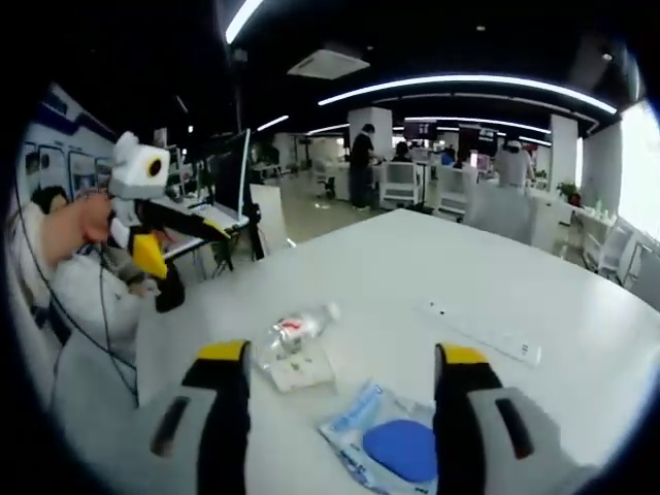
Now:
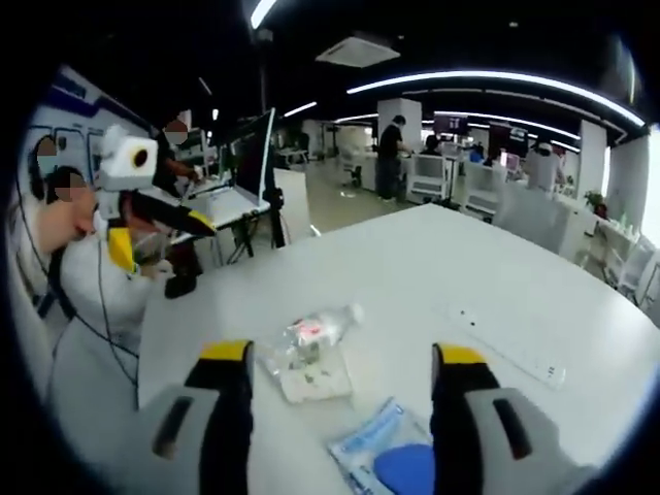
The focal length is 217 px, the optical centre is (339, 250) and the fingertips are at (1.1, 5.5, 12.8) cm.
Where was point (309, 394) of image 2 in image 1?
[296, 381]
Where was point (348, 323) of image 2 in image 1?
[326, 320]
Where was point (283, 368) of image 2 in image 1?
[271, 362]
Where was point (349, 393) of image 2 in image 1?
[331, 378]
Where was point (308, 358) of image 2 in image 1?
[292, 349]
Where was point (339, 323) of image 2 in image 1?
[318, 319]
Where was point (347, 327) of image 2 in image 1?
[325, 324]
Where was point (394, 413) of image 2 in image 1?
[374, 393]
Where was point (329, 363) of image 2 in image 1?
[311, 352]
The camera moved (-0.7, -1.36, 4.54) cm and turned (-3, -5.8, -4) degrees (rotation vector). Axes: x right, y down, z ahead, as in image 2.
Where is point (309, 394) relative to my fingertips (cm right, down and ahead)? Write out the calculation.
Same point in image 1: (296, 381)
Lens distortion: too large to triangulate
Depth ≈ 21.2 cm
Right of the camera ≈ -3.5 cm
Down from the camera ≈ 17.0 cm
From the fingertips = (right, down, depth) - fingertips = (-3.5, 17.0, 21.2) - (1.1, 5.5, 12.8) = (-4.6, 11.5, 8.4) cm
Would the fingertips close on that exact spot? no
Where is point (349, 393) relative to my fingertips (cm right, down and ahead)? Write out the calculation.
Same point in image 1: (331, 378)
Lens distortion: too large to triangulate
Depth ≈ 22.1 cm
Right of the camera ≈ 1.1 cm
Down from the camera ≈ 17.4 cm
From the fingertips = (right, down, depth) - fingertips = (1.1, 17.4, 22.1) - (1.1, 5.5, 12.8) = (0.0, 11.9, 9.3) cm
Would the fingertips close on that exact spot? no
